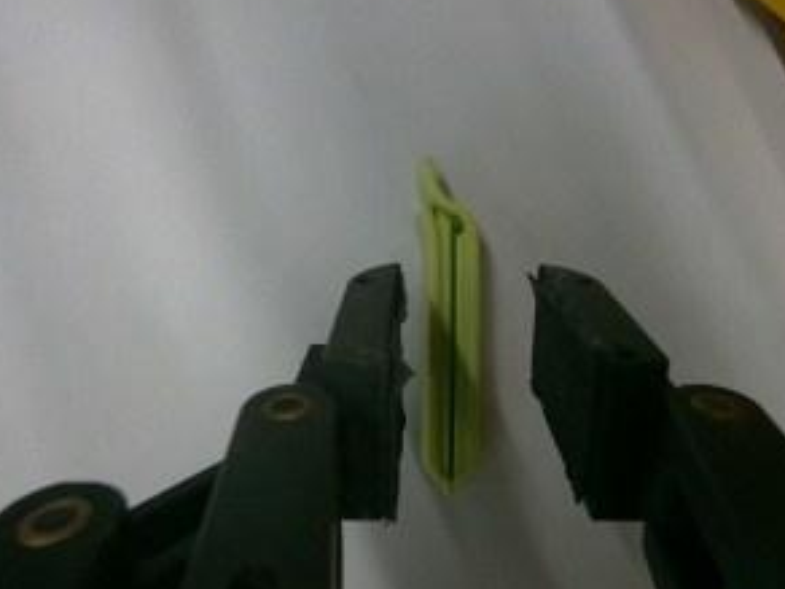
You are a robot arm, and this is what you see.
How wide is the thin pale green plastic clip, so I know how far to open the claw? Around 1.1cm.
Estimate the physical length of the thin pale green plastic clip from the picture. Around 6.1cm.
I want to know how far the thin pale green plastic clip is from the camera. Around 12.1cm.
